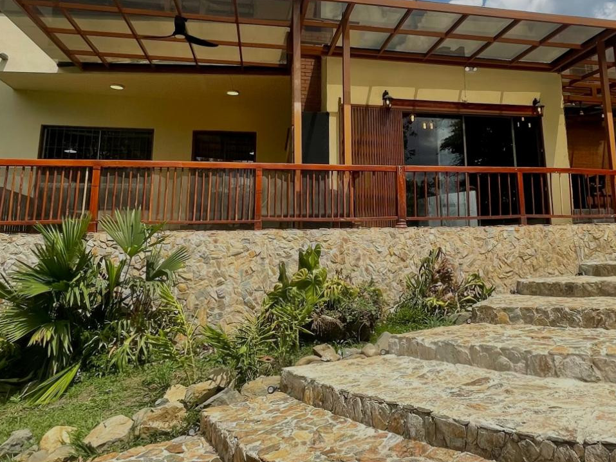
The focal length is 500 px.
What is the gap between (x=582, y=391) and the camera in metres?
2.88

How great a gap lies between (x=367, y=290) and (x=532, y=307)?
6.27 feet

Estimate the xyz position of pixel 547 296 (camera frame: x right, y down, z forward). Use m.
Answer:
(2.78, 0.74, 5.40)

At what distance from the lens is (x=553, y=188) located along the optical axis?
7.87 meters

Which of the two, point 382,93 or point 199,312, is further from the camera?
point 382,93

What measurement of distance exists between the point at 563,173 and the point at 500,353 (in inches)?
161

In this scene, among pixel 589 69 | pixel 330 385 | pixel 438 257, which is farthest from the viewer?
pixel 589 69

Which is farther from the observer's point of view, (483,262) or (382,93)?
(382,93)

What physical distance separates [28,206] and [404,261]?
4270 mm

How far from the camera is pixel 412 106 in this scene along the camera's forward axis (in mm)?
8194

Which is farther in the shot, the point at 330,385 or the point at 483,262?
the point at 483,262

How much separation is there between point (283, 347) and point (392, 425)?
7.19 feet

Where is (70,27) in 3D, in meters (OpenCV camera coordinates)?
(-3.78, -3.46, 8.90)

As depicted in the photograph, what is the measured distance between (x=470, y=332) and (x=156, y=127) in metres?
8.88

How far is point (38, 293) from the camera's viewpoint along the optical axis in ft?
17.6

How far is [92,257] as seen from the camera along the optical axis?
5705 millimetres

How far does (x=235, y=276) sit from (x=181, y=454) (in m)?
2.46

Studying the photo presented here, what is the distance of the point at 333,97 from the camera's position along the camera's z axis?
8110 mm

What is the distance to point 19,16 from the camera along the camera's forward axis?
28.6 ft

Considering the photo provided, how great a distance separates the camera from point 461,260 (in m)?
6.17

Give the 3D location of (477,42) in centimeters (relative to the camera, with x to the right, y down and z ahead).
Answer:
(281, -310, 743)

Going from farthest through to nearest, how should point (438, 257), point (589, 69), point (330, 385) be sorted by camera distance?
point (589, 69) > point (438, 257) > point (330, 385)

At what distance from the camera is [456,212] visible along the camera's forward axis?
23.5 feet
